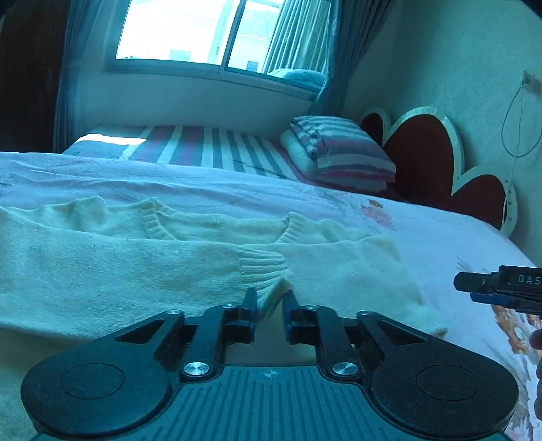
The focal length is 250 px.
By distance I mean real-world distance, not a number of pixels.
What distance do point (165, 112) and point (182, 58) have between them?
0.44m

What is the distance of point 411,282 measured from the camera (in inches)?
9.59

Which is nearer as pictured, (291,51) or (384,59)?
(384,59)

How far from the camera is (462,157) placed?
3.305 ft

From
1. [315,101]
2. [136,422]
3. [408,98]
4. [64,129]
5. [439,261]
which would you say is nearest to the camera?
[136,422]

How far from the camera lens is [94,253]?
0.16m

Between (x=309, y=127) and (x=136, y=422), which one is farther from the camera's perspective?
(x=309, y=127)

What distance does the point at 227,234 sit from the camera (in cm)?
24.7

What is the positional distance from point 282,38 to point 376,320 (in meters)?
3.29

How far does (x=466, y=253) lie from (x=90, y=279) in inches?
22.00

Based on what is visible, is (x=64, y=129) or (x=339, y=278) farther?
(x=64, y=129)

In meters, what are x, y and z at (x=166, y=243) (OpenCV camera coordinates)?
(-0.079, 0.006, 0.183)

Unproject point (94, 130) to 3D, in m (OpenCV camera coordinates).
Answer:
(-1.140, -0.678, 1.253)

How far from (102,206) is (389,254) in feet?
1.05

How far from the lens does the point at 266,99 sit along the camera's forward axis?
5.446ft

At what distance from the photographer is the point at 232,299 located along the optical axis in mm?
161

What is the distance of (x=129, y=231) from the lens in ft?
0.69

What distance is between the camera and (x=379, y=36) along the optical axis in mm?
1386

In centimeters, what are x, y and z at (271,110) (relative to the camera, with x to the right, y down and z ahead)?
(1.3, -92.0, 171.0)

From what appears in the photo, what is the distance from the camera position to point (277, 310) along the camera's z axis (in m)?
0.16

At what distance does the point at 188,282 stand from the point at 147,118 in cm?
178.2

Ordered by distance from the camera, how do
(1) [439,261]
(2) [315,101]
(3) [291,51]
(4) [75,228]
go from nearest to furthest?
(4) [75,228]
(1) [439,261]
(2) [315,101]
(3) [291,51]

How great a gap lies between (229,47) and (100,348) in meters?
1.91
